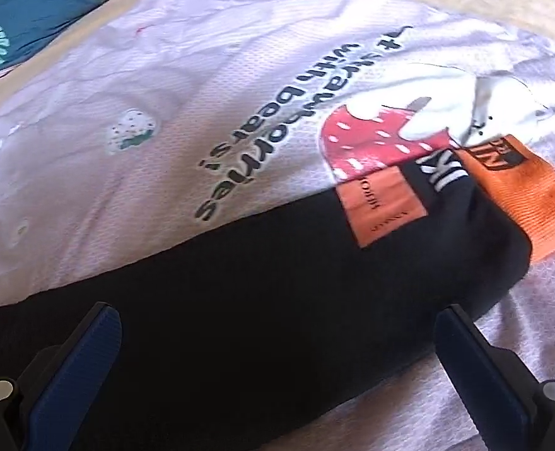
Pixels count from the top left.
Need depth of pixel (424, 205) from the camera. [millimeters]
Roughly 203 mm.
orange ribbed cuff visible? Answer yes or no.
Yes.
Would pixel (379, 62) be more than 200 mm from the camera in this shot? Answer yes or no.
Yes.
